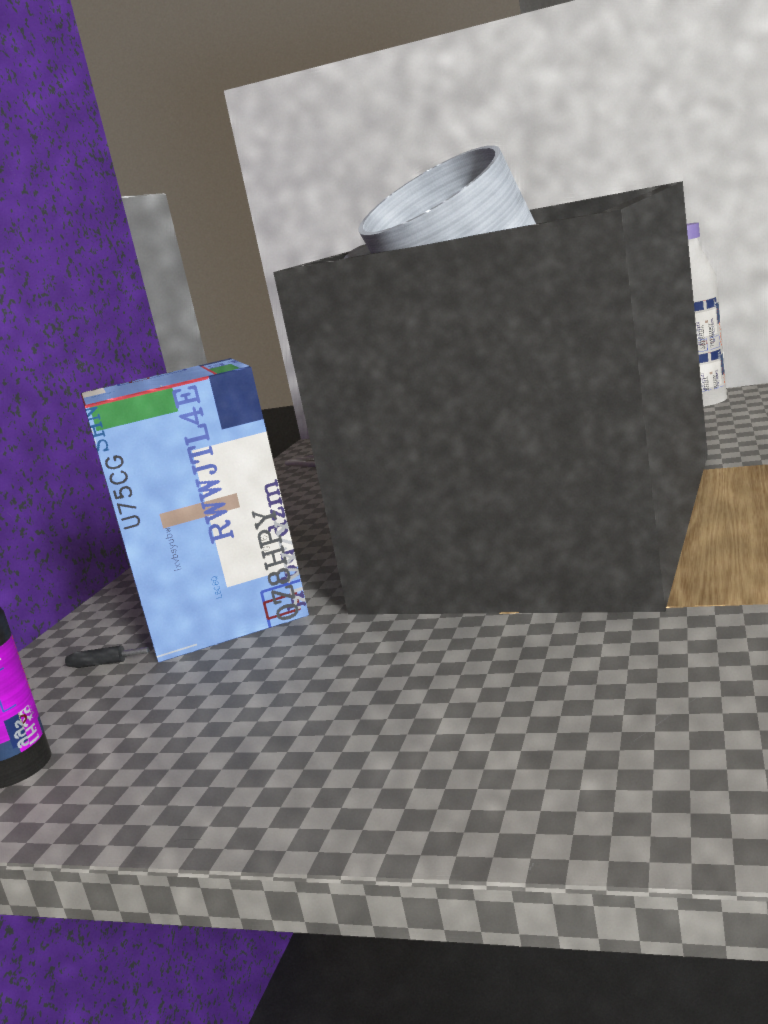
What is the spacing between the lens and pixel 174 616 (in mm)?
601

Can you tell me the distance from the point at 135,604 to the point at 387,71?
0.649 m

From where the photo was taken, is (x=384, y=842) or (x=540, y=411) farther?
(x=540, y=411)

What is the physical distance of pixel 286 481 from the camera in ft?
3.220

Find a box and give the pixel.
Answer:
(197, 504)

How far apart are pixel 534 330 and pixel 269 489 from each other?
0.644 ft

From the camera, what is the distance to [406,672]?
0.528m

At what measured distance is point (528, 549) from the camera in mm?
557

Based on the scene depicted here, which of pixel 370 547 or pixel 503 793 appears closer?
pixel 503 793

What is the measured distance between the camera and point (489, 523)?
561mm

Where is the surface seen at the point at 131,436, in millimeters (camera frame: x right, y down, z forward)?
(-150, -45, 568)

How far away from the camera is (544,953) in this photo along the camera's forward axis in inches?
49.79

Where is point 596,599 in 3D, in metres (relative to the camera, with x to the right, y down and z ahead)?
(0.123, 0.050, 0.552)

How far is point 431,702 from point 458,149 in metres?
0.728

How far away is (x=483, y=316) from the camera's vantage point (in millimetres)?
519

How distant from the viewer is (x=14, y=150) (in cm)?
95.8

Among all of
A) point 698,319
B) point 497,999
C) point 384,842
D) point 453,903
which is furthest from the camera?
point 497,999

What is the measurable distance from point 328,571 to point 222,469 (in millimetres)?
147
